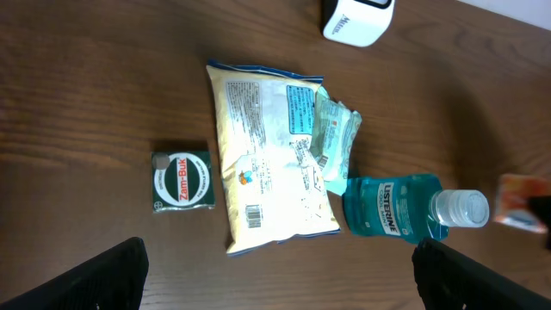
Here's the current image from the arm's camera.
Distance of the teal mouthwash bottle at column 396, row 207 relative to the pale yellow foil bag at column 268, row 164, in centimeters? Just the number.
14.3

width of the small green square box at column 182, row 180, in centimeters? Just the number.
5.9

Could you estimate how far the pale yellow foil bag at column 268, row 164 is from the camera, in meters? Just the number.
0.306

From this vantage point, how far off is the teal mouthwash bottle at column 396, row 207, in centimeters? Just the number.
29.3

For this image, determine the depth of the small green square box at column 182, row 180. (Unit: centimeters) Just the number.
29.1

